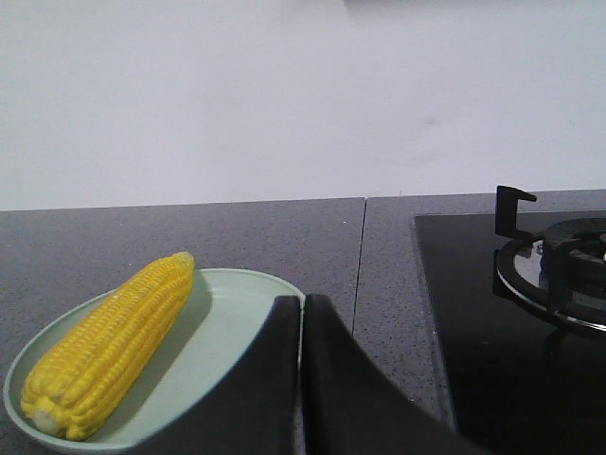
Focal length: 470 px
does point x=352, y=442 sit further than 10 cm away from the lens no
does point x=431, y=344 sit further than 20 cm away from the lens yes
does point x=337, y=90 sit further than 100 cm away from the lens no
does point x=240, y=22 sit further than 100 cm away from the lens no
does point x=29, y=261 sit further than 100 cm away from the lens no
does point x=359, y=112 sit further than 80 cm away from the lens no
